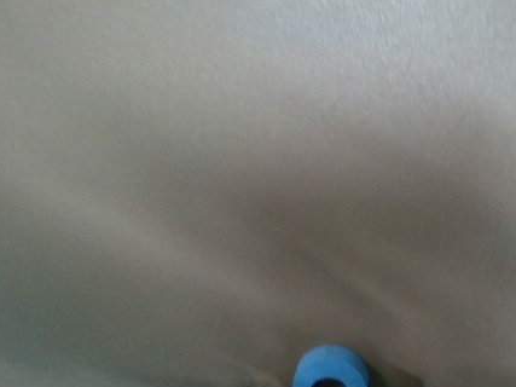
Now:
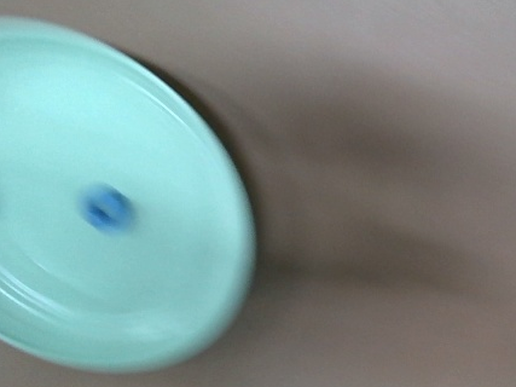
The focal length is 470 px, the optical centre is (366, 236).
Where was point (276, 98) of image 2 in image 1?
out of view
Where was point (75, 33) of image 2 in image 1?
out of view
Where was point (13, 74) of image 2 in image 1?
out of view
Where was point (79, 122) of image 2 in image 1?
out of view
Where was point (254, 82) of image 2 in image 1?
out of view
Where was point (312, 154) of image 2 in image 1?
out of view
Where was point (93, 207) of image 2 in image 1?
out of view
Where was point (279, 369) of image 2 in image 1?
out of view
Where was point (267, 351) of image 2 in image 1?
out of view
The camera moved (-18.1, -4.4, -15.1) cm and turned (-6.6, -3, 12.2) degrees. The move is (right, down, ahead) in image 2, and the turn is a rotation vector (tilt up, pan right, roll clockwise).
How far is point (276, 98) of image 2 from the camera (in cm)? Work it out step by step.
Match in image 1: out of view, so can't triangulate
Depth by eye ≈ 25.1 cm
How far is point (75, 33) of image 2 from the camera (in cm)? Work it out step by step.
Match in image 1: out of view, so can't triangulate
Depth by eye ≈ 23.1 cm
